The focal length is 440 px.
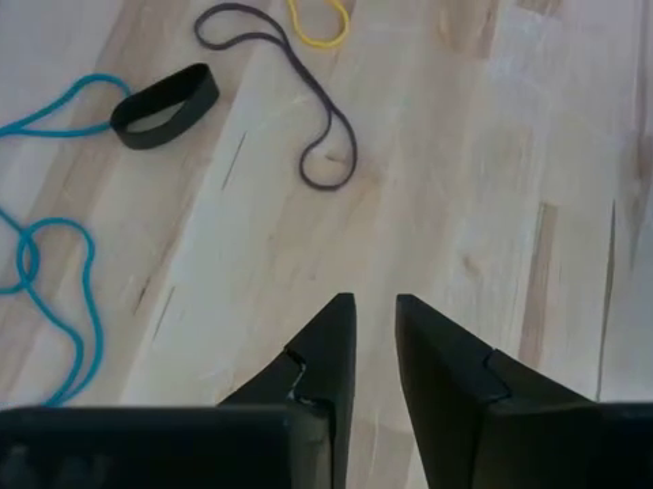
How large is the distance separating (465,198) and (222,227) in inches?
5.09

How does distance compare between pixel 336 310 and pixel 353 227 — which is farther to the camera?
pixel 353 227

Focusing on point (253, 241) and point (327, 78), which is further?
point (327, 78)

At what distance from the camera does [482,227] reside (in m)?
0.235

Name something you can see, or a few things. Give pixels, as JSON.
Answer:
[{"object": "blue band", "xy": [27, 251]}, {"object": "wide black band", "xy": [165, 105]}]

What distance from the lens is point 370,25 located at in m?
0.261

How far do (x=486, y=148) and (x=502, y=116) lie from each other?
25mm

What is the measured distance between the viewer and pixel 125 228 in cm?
21.7

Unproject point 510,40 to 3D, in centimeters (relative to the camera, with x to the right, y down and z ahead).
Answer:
(11.4, -12.7, 26.8)

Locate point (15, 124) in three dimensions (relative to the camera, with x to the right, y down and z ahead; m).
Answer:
(-0.155, -0.060, 0.225)

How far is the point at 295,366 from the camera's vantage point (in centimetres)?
7.0

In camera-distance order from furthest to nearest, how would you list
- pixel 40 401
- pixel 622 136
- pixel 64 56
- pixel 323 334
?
pixel 622 136
pixel 64 56
pixel 40 401
pixel 323 334

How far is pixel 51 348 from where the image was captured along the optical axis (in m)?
0.201

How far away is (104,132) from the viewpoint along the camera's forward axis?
0.750ft

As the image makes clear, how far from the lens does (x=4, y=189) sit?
21.7cm

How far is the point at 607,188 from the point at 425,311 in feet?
0.704

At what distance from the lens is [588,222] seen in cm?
24.1

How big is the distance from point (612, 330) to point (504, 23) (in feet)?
0.635
